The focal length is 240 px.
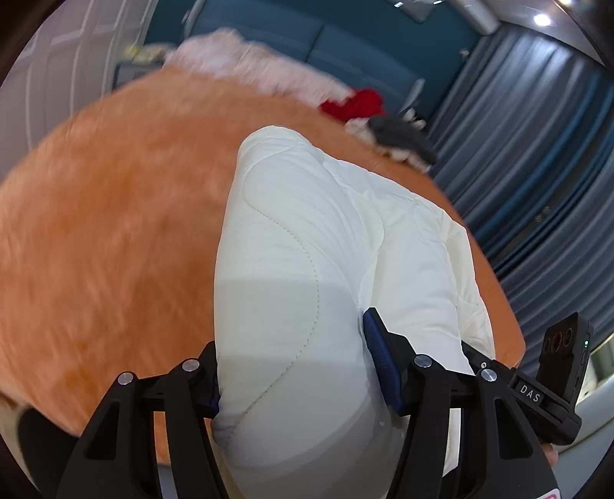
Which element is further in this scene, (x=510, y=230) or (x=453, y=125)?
(x=453, y=125)

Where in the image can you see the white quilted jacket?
[326,230]

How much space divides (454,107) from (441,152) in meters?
0.526

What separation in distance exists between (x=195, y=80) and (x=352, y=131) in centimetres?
87.3

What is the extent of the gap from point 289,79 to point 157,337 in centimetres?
141.7

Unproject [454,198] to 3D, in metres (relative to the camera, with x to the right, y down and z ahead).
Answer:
(1.147, -0.469, 1.575)

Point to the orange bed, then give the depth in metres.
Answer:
(108, 215), 0.269 metres

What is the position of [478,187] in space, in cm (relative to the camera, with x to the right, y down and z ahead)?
(125.4, -51.8, 136.2)

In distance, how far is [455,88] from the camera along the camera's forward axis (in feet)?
4.967

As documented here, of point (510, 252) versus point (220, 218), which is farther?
point (510, 252)

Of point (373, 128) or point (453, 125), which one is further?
point (453, 125)

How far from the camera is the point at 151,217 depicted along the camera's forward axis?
31.1cm

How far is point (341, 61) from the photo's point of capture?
1.322 metres

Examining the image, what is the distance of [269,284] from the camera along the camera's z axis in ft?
0.307

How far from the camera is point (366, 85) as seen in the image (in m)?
1.473

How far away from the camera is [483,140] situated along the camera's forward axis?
1296mm

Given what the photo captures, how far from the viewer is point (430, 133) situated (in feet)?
6.187

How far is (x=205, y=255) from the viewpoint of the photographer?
32.0 cm

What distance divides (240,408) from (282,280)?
5.2 centimetres
